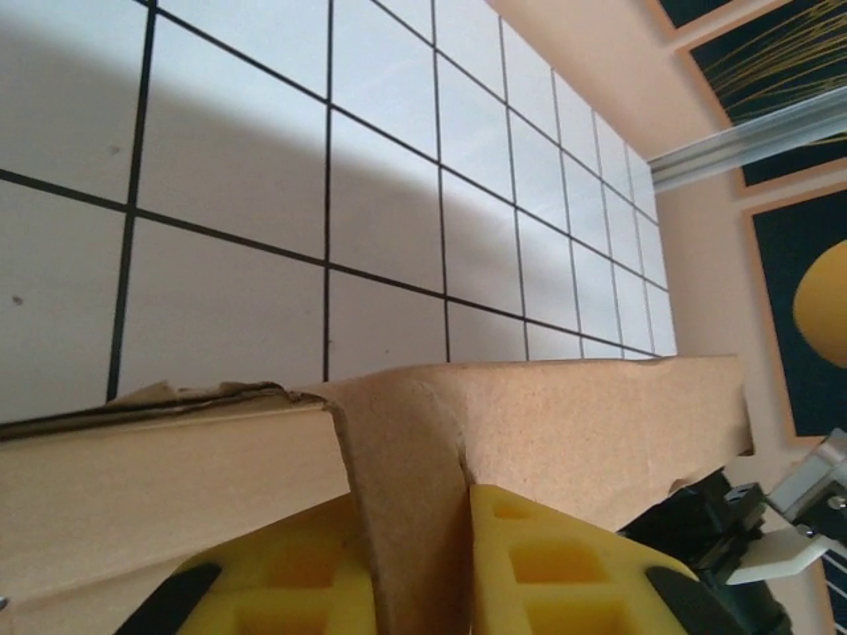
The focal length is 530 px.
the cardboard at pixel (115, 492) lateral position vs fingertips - Left: 10 centimeters.
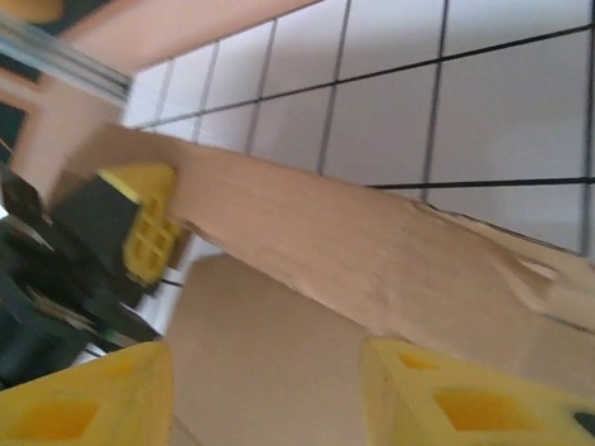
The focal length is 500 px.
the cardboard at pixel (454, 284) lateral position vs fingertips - Right: 6 centimeters.
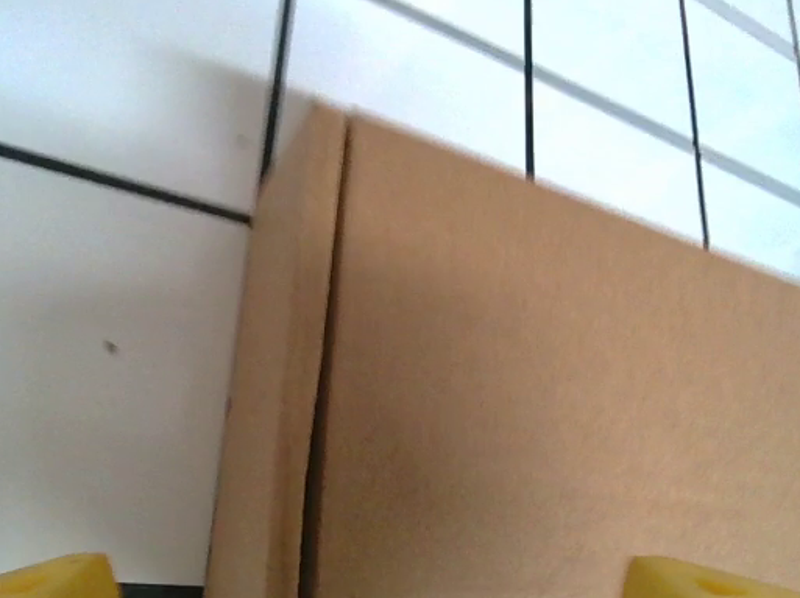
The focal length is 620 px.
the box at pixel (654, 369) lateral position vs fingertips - Right: 8 centimeters.
